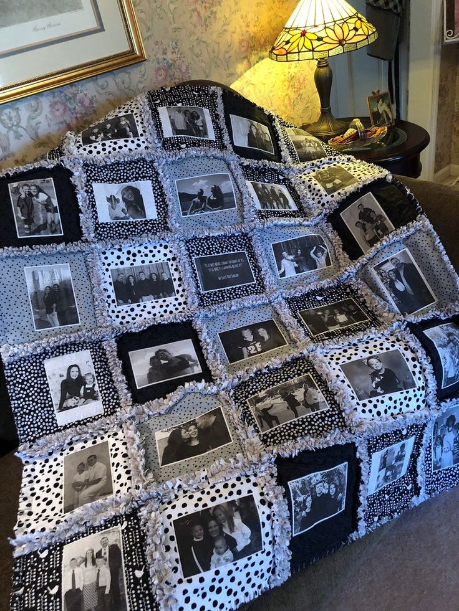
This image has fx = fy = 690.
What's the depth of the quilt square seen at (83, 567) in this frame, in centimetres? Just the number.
110.7
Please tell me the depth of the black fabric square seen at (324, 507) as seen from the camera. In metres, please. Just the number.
1.255
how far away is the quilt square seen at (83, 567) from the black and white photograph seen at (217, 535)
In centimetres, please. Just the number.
22.1
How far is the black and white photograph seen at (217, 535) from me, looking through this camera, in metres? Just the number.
1.147
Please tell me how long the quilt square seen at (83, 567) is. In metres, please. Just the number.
0.218
